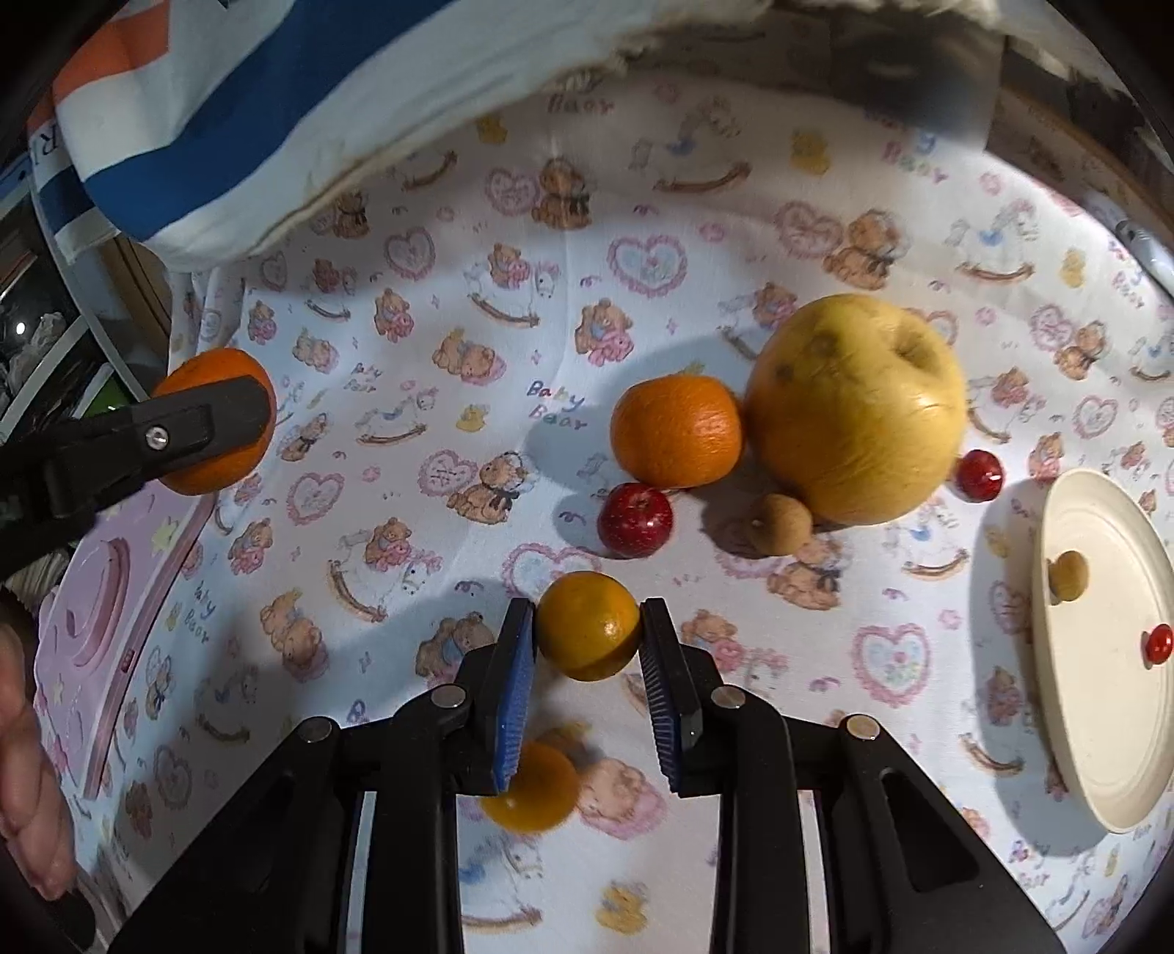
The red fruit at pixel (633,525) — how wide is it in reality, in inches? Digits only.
1.0
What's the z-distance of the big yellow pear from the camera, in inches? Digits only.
4.6
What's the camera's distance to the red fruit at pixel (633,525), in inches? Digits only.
6.0
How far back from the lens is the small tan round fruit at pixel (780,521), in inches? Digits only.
5.7
